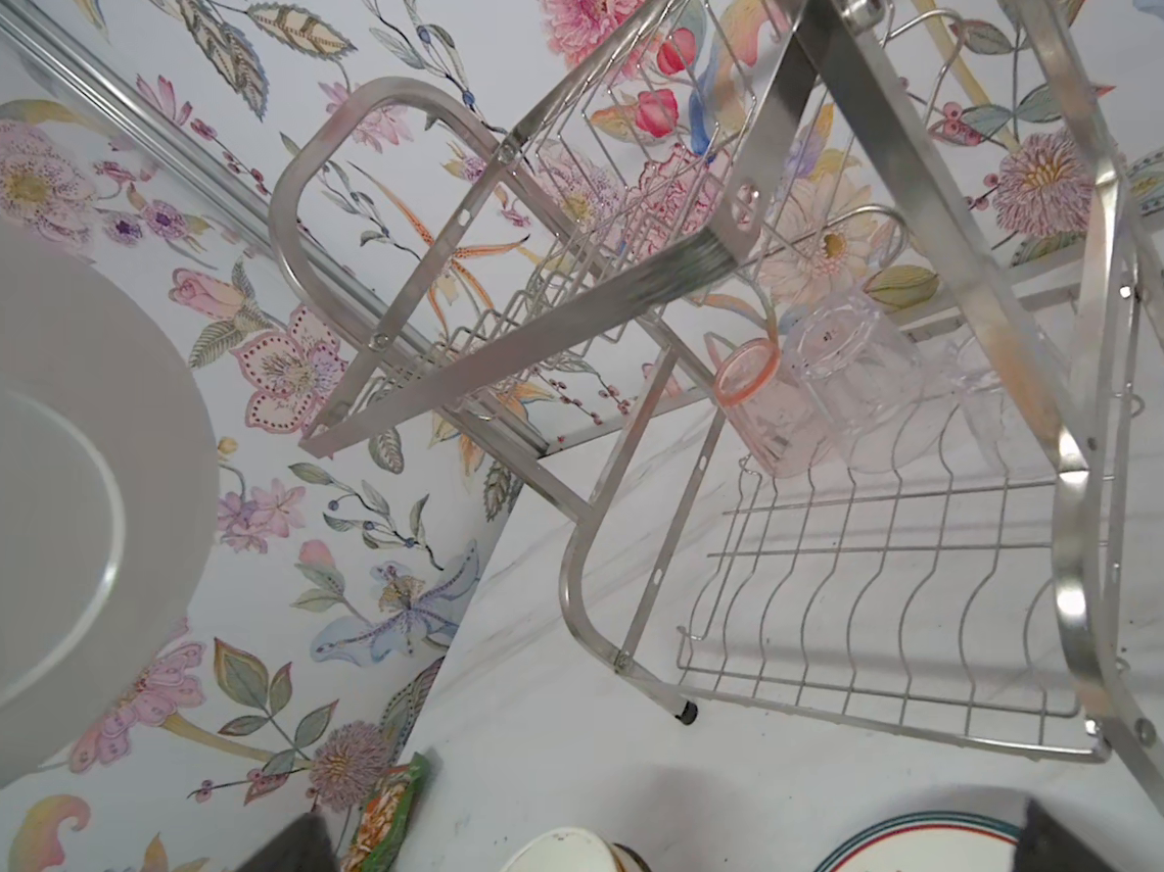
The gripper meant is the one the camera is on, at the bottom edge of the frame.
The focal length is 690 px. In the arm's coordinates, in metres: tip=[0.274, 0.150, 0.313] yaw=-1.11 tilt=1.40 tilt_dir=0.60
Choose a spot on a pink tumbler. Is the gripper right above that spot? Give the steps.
Pink tumbler: pixel (766, 400)
Spot straight below the gripper: below the image
Offset right in the image ≈ -0.056 m
Offset up in the image ≈ 0.365 m
Image right, in the arm's axes = (cos(yaw), sin(yaw)) = (cos(-1.11), sin(-1.11)) = (0.445, -0.896)
Image up, in the arm's axes = (-sin(yaw), cos(yaw)) = (0.896, 0.445)
Move = offset right · image right + offset up · image up = -0.056 · (0.445, -0.896) + 0.365 · (0.896, 0.445) = (0.302, 0.213) m
Goal = tip + move = (0.274, 0.150) + (0.302, 0.213) = (0.576, 0.363) m
Distance to move = √(0.302² + 0.213²) = 0.370 m
Lined up (within 0.02 m)? 0.370 ≥ 0.02, so no
